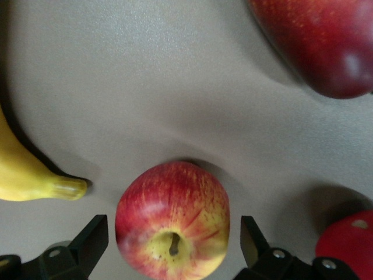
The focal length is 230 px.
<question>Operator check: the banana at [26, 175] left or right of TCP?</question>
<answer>left</answer>
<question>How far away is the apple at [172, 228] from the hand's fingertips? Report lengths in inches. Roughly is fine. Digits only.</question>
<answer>2</answer>
